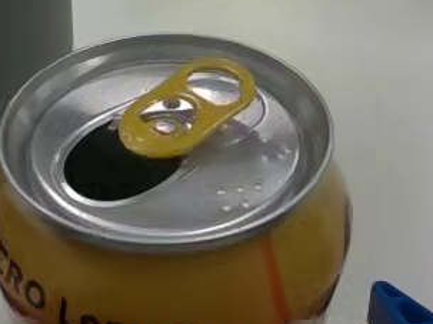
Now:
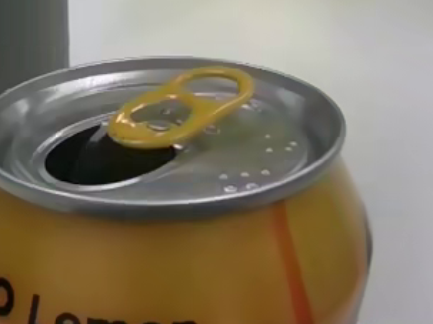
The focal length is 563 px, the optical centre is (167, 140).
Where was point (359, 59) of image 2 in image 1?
[347, 41]
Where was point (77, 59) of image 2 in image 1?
[81, 46]
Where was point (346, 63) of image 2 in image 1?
[335, 45]
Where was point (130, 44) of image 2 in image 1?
[131, 32]
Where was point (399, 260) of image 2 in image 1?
[381, 220]
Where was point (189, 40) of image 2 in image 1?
[186, 27]
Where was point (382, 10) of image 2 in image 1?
out of view
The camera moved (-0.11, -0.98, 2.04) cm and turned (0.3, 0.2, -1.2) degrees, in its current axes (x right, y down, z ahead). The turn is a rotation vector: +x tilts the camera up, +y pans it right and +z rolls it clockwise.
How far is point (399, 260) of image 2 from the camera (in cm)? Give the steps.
In image 1: (381, 220)
Lens distortion: small
With the camera's turn undone = (381, 220) rotated by (-0.3, -0.2, 1.2) degrees = (377, 227)
Shift in y = 227 - 260 = -33 px
Pixels from centre = 227 - 140 = 87 px
Depth = (focal length * move down - pixels from centre * move ahead) / shift = (563 * (-0.98) - 87 * 2.04) / (-33) = (-551.74 - 177.48) / (-33) = -729.22 / (-33) = 22.1 cm
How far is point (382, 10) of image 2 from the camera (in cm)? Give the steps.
In image 1: out of view, so can't triangulate
Depth by eye ≈ 39.2 cm
